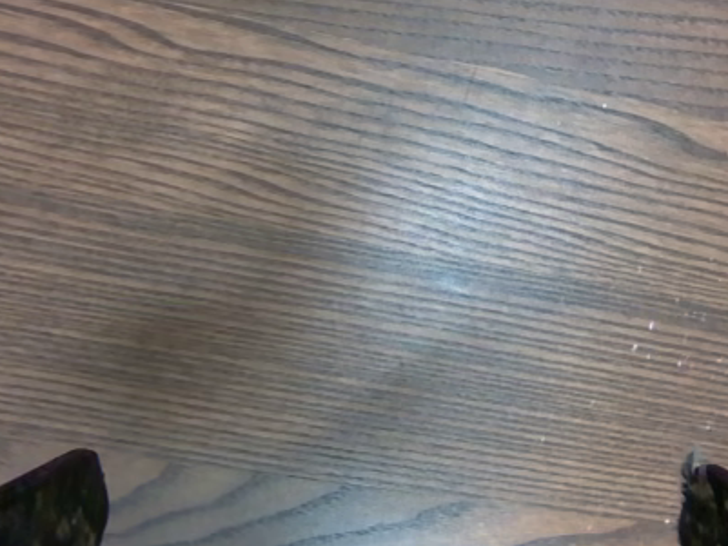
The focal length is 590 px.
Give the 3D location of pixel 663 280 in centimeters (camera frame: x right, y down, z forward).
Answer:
(11.8, 0.3, 22.4)

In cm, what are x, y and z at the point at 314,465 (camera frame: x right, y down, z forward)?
(-1.8, 7.2, 22.2)

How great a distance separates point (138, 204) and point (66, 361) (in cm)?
6.3

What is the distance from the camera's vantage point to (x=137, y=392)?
21.9cm

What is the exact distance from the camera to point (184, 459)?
221 mm

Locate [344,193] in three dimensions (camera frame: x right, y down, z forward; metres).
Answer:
(-0.007, -0.029, 0.219)

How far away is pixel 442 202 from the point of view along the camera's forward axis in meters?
0.221

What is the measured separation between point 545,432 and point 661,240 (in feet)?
0.289

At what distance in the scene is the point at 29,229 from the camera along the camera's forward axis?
0.216m

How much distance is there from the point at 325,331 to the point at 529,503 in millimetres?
104

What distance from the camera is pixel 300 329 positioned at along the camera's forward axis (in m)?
0.220

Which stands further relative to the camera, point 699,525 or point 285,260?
point 285,260

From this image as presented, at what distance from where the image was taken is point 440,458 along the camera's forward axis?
22.4 centimetres

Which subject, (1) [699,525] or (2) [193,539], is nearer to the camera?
(1) [699,525]

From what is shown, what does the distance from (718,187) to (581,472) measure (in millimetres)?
125

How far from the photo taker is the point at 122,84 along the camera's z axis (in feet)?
0.708

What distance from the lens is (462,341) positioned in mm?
222

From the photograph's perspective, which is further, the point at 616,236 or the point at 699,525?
the point at 616,236

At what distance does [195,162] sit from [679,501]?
0.230 m

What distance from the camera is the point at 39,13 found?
21.4cm

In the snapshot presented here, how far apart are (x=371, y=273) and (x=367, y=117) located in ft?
0.189
